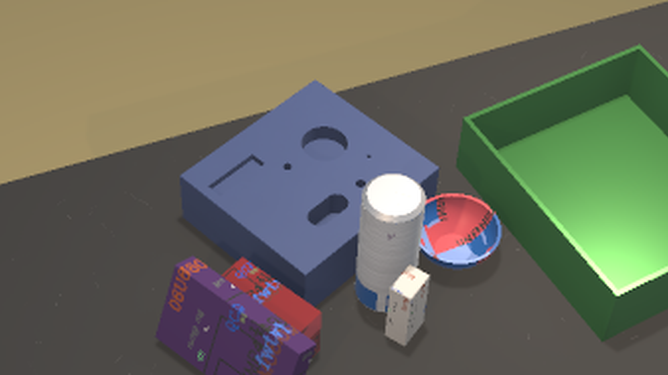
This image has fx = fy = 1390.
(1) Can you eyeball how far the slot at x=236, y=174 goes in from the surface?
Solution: approximately 7 mm
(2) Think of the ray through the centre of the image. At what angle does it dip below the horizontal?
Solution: approximately 49 deg
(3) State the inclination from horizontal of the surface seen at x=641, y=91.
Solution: approximately 89 deg
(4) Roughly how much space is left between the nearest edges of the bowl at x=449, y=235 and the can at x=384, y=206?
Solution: approximately 14 mm
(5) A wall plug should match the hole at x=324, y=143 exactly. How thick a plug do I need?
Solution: approximately 43 mm
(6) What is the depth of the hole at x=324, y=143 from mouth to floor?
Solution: approximately 17 mm
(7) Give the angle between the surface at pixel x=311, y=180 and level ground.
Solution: approximately 0 deg
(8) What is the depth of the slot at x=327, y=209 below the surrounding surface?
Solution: approximately 26 mm
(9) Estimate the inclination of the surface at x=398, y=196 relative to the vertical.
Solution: approximately 90 deg
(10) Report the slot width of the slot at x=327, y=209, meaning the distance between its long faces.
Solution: approximately 21 mm
